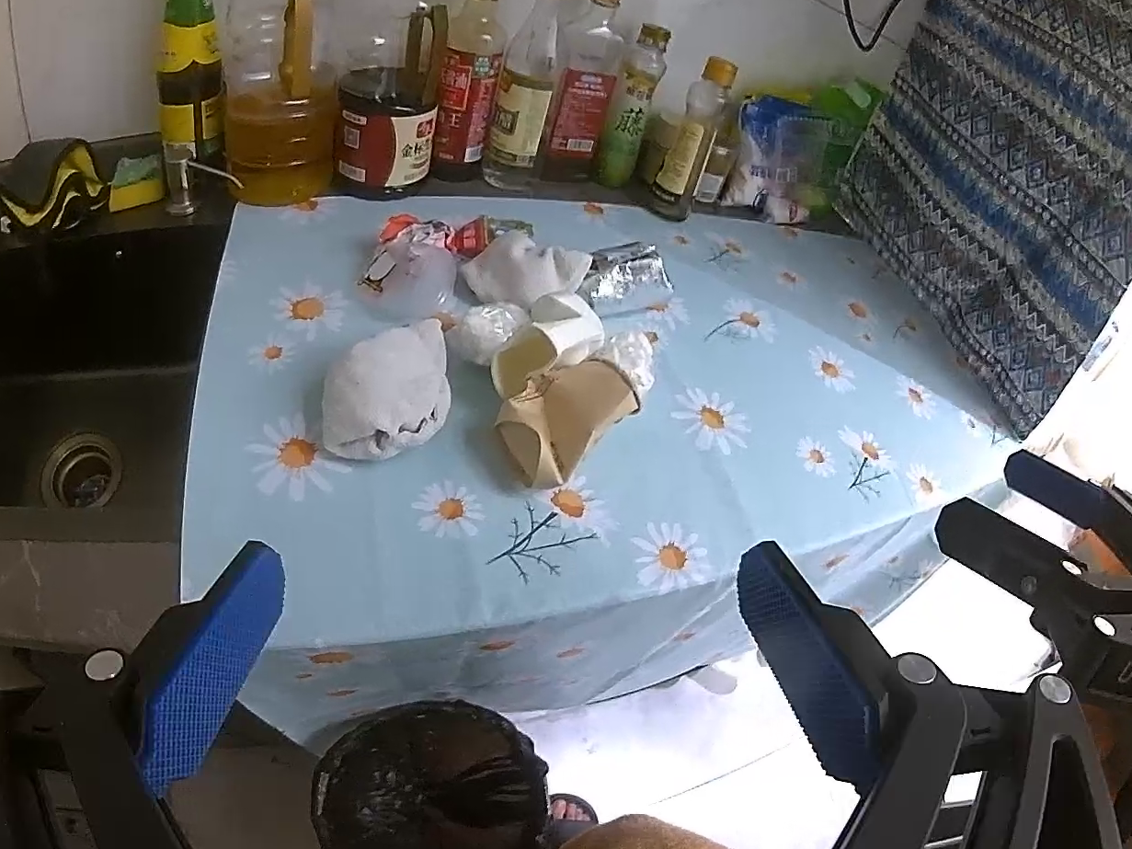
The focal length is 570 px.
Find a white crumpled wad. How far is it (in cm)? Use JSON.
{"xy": [384, 403], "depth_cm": 32.1}
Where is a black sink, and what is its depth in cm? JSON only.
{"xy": [26, 366], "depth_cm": 49.6}
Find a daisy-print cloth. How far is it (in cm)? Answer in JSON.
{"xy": [743, 513], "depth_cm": 37.3}
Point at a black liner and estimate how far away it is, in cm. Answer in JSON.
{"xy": [435, 803], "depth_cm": 56.7}
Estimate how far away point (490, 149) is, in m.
0.565
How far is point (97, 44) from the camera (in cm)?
38.9
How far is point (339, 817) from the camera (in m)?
0.454
